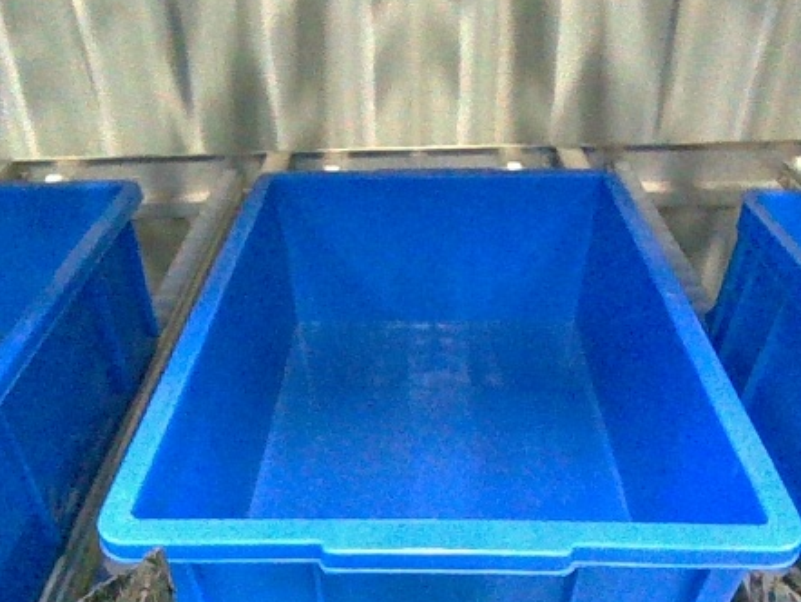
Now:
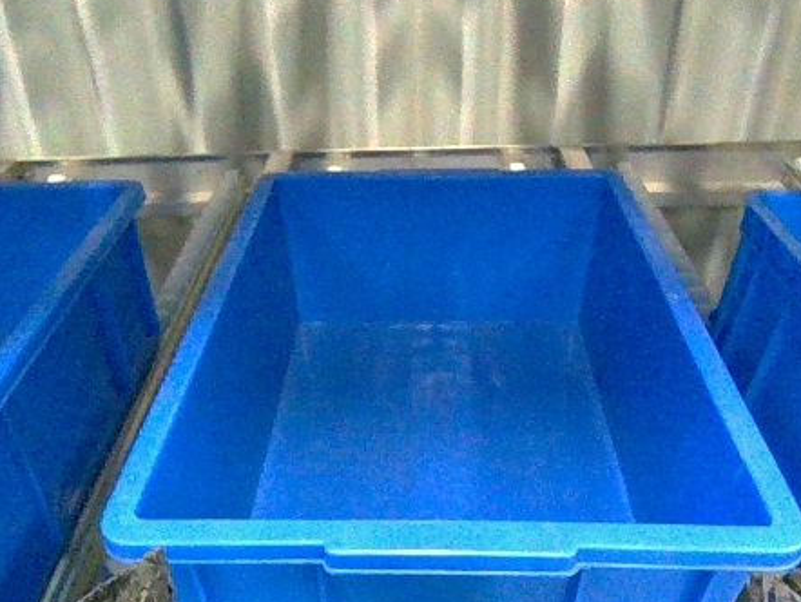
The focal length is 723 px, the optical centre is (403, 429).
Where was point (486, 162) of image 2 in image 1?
[484, 162]
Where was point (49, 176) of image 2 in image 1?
[47, 176]
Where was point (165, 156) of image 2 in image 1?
[162, 157]
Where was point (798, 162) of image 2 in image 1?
[795, 161]
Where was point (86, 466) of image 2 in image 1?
[83, 467]
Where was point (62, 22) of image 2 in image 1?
[59, 23]
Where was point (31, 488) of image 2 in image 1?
[28, 488]
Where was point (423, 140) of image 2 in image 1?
[421, 140]
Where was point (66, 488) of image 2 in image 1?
[63, 488]
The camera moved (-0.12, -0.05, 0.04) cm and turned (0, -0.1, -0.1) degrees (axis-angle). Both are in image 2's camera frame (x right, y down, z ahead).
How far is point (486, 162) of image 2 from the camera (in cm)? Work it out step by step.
In image 1: (484, 162)
Lens distortion: small
Without the rotation = (484, 162) rotated by (0, 0.1, 0.1) degrees = (486, 162)
Parallax in x = 486 - 486 = 0 px, too small to triangulate
Estimated depth ≈ 116.3 cm
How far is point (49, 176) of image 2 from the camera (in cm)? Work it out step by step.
In image 1: (47, 176)
Lens distortion: small
Without the rotation = (47, 176) rotated by (0, 0.1, 0.1) degrees = (49, 176)
Parallax in x = 49 - 49 = 0 px, too small to triangulate
Estimated depth ≈ 118.6 cm
